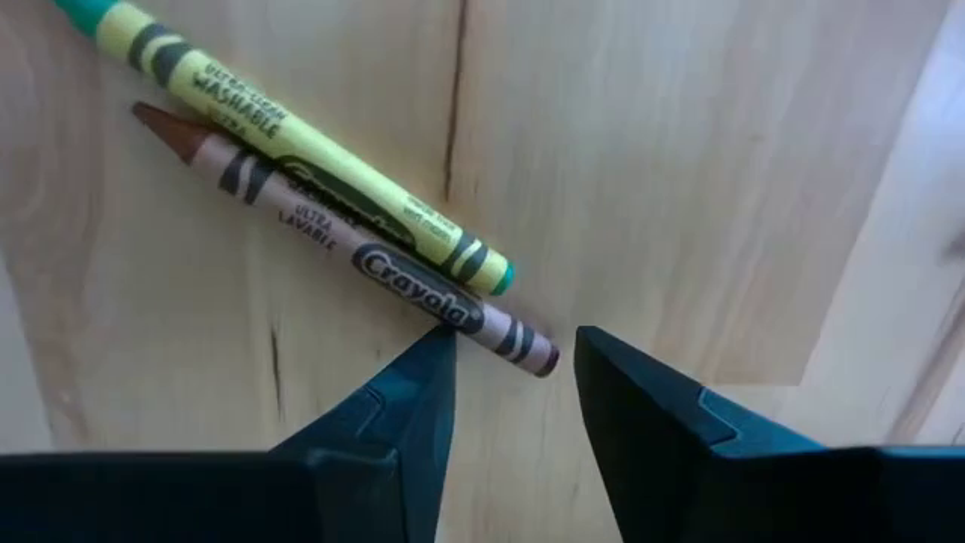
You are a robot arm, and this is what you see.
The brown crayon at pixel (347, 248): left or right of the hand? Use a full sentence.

In the photo, the brown crayon at pixel (347, 248) is found to the left of the gripper.

